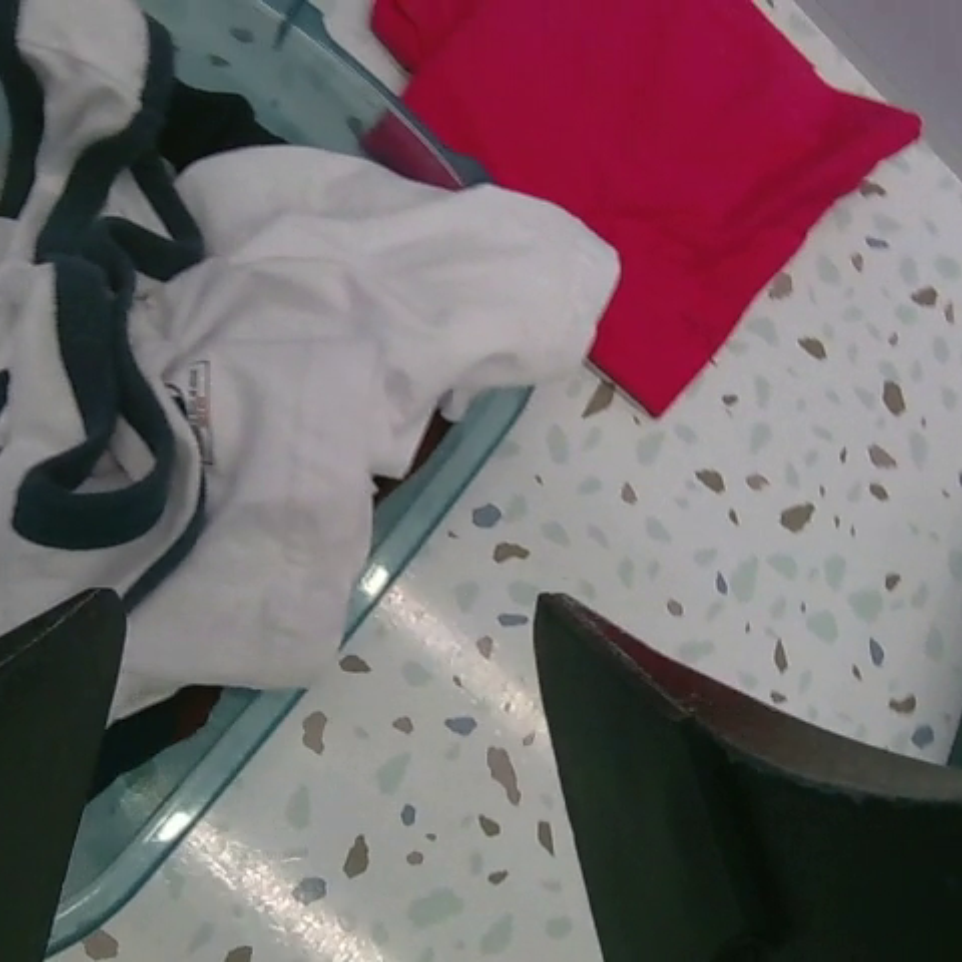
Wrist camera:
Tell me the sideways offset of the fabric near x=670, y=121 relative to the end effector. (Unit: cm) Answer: It comes to 17.7 cm to the right.
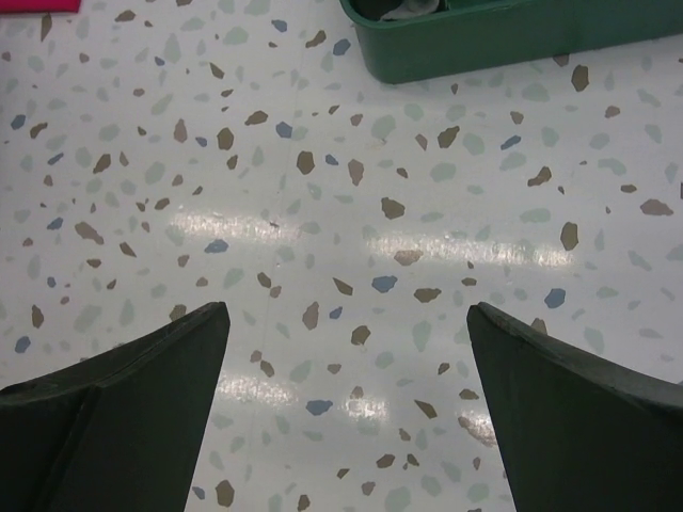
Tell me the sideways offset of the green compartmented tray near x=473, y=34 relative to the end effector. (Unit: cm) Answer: It comes to 8.0 cm to the right.
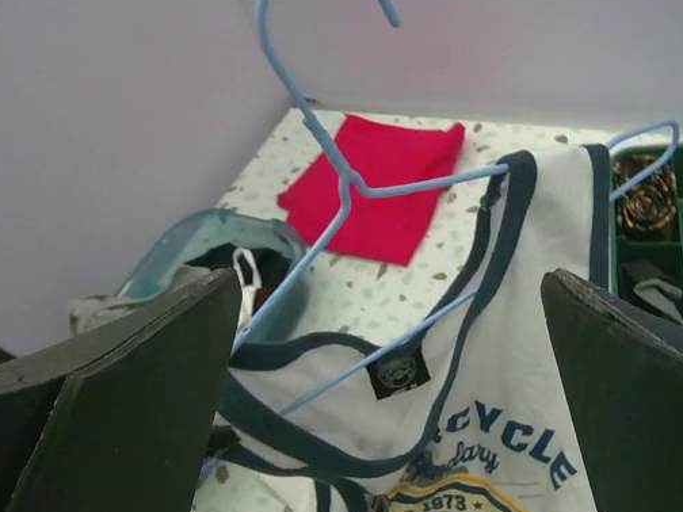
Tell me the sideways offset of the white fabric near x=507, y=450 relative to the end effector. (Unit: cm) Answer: It comes to 7.9 cm to the right.
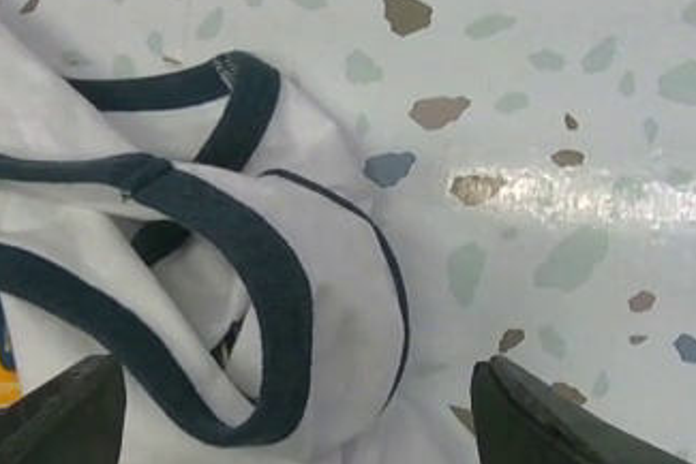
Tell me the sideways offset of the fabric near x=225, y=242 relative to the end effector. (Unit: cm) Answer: It comes to 1.7 cm to the left.
